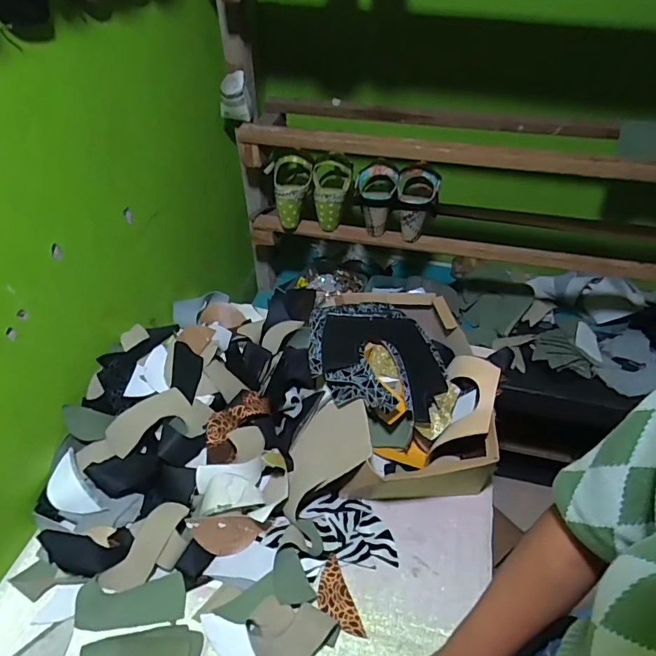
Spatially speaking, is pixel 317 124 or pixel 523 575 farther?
pixel 317 124

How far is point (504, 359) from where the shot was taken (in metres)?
0.705

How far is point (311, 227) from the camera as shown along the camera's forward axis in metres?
1.007

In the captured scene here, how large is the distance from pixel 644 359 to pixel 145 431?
40.88 inches

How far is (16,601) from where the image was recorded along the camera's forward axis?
572 millimetres

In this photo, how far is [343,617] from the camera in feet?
1.880

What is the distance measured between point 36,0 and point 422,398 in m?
0.661

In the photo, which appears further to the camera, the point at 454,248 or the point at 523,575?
the point at 454,248

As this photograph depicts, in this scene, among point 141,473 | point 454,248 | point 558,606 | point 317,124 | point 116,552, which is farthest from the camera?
point 317,124

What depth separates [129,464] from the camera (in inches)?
26.66

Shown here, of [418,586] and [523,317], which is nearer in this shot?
[418,586]

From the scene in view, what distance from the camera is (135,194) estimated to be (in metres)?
0.816

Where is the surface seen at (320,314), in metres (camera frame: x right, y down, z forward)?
(-0.012, -0.022, 0.747)

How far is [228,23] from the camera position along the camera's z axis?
2.726ft

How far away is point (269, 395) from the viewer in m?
0.737

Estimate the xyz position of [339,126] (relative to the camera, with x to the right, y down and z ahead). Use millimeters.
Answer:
(26, -456, 1055)

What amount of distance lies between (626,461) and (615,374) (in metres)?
0.813

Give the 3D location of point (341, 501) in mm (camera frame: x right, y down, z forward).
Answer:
(20, 251, 674)

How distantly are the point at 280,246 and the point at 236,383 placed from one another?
66.8 cm

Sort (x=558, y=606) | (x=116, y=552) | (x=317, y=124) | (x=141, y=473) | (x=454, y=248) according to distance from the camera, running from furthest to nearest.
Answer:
1. (x=317, y=124)
2. (x=454, y=248)
3. (x=141, y=473)
4. (x=116, y=552)
5. (x=558, y=606)

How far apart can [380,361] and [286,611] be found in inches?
14.06

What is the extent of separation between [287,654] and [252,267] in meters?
0.873

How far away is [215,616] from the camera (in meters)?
0.563
